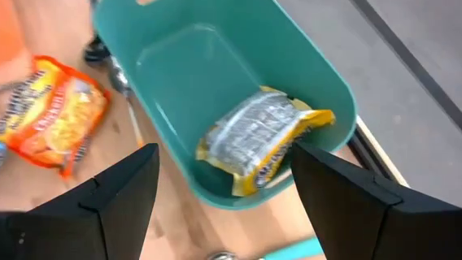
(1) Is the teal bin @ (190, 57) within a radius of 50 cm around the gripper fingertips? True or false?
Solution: true
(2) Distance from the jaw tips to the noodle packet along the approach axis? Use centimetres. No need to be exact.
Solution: The noodle packet: 16 cm.
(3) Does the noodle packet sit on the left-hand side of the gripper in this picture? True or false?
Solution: false
